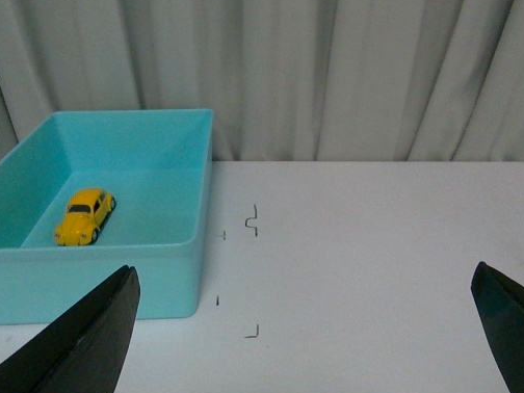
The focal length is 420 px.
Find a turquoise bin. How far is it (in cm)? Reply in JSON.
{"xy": [180, 270], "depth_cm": 36.4}
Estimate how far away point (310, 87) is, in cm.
57.3
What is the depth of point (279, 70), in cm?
55.8
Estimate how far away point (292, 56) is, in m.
0.550
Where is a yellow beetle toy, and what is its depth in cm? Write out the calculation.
Location: (86, 216)
Endpoints: (67, 209), (100, 228)
Apparent size = √((100 - 67)² + (228 - 209)²) = 38 px
True size ≈ 4.5 cm
Depth = focal length × true size / apparent size = 420 × 4.5 / 38 = 49.7 cm
